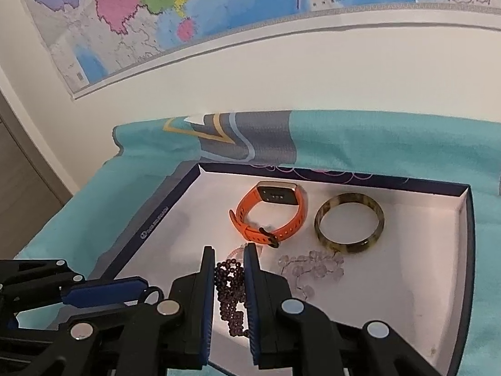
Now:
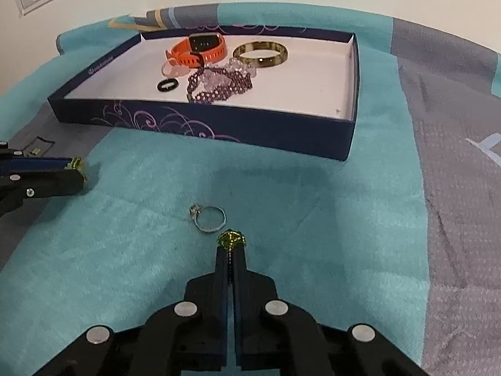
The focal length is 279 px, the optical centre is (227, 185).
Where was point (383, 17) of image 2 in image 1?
[496, 126]
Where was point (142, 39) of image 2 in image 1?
[202, 172]
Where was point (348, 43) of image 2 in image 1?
[460, 197]
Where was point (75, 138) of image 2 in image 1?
hidden
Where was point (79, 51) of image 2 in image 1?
[138, 152]
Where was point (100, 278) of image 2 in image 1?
out of view
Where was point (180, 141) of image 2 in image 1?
out of view
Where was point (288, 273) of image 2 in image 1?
out of view
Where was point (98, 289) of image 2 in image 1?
out of view
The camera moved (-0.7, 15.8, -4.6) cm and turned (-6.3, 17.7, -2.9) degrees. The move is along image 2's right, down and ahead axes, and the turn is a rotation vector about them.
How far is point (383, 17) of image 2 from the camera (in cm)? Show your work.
Match in image 1: (496, 126)
Lens distortion: too large to triangulate
Depth ≈ 27.9 cm
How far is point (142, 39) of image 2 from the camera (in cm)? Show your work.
Match in image 1: (202, 172)
Lens distortion: too large to triangulate
Depth ≈ 36.0 cm
